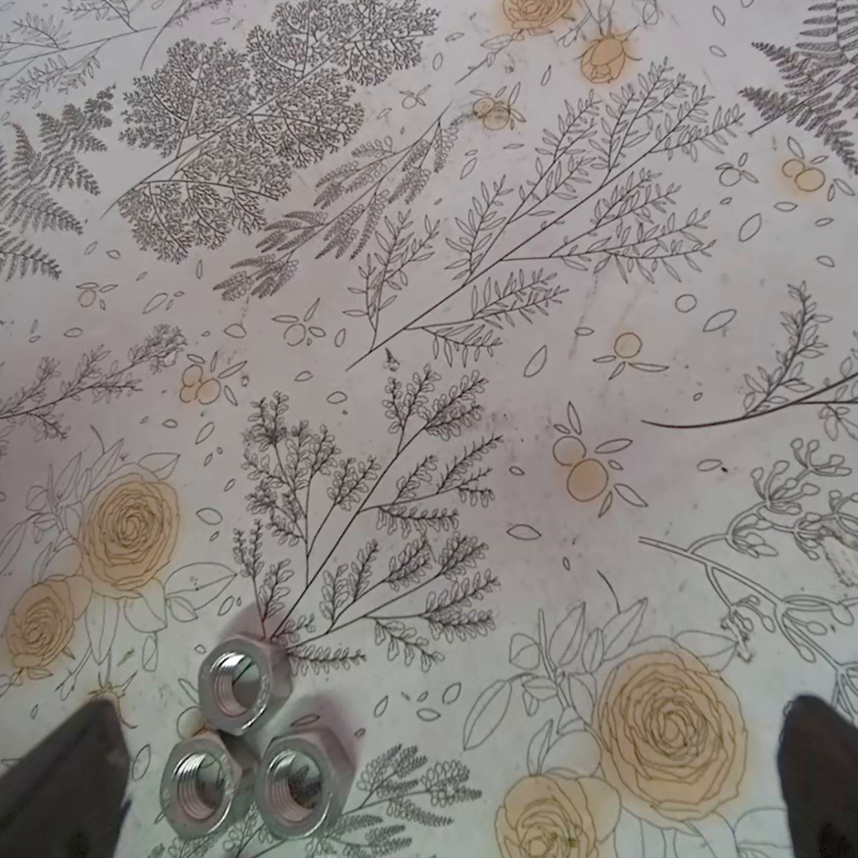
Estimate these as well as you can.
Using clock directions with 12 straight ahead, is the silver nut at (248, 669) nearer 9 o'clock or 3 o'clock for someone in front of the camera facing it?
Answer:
3 o'clock
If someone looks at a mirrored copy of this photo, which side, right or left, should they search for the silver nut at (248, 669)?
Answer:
right
